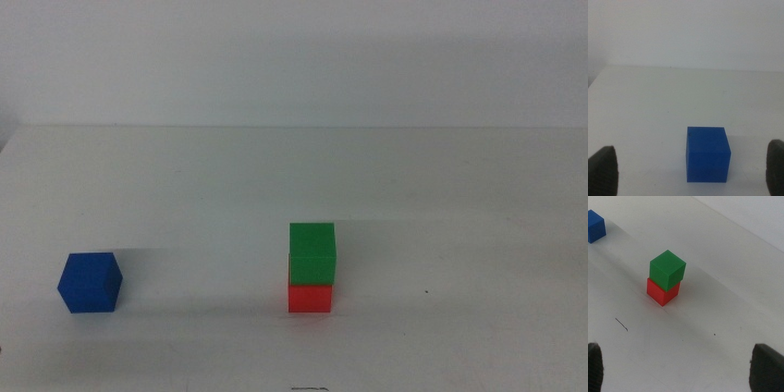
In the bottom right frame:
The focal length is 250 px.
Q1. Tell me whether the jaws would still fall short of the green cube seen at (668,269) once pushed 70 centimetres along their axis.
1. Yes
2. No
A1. 2. No

